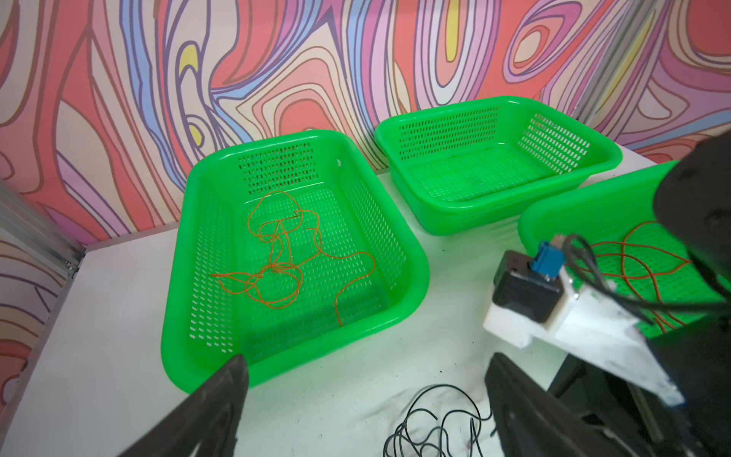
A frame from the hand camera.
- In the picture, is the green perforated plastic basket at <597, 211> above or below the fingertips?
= Above.
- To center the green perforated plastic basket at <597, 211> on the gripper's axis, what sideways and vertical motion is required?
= Right by 0.337 m, down by 0.063 m.
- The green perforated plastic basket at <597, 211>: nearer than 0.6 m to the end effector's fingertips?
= Yes.
